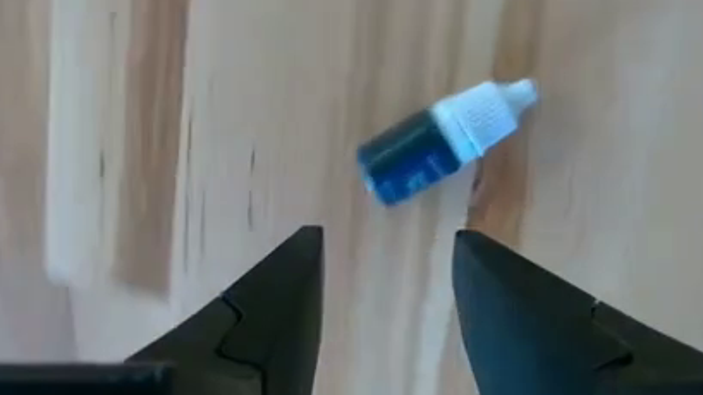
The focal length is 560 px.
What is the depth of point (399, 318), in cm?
16.9
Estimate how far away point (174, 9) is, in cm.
16.3
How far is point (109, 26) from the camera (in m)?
0.167
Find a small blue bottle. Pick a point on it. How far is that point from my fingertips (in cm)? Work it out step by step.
Where the fingertips would meet: pixel (398, 258), depth ≈ 11.0 cm
Small blue bottle: pixel (444, 136), depth ≈ 14.1 cm
Forward = object depth − fingertip depth = 14.1 − 11.0 = 3.1 cm
Right of the fingertips ≈ 1.4 cm
Down from the fingertips ≈ -2.5 cm
Straight-line distance = √(forward² + right² + down²) = √(3.1² + 1.4² + (-2.5)²) = 4.2 cm
